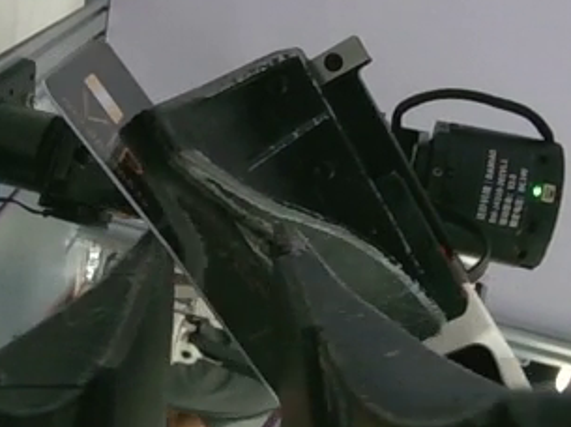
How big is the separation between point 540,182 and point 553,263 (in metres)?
0.620

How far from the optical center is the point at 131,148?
16.2 cm

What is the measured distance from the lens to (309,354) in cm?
8.8

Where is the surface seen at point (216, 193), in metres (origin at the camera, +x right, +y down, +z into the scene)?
(-0.017, -0.005, 0.173)

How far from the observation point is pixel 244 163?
198 millimetres

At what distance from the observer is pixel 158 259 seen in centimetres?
12.3

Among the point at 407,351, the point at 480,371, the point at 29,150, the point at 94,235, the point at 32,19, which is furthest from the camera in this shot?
the point at 94,235

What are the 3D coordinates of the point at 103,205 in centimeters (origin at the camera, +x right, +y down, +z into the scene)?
(-12.9, -0.6, 51.2)

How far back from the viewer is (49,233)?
2.718ft

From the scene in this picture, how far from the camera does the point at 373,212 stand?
231 millimetres

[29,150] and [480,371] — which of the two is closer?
[480,371]

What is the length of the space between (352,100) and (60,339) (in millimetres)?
175

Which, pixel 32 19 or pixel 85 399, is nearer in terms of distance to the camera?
pixel 85 399

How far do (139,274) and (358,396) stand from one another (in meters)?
0.053

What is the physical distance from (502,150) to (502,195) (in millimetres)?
19

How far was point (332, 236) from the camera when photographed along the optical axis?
20.4cm

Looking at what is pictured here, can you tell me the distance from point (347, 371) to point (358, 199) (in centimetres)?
15.4

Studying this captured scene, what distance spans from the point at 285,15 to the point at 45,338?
0.732 meters

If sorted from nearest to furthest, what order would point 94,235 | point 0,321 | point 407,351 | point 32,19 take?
point 407,351 < point 32,19 < point 0,321 < point 94,235

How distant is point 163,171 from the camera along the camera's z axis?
166 millimetres

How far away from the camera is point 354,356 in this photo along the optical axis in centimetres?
8.4

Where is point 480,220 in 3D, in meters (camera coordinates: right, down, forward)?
(0.079, 0.002, 0.309)

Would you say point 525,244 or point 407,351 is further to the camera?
point 525,244
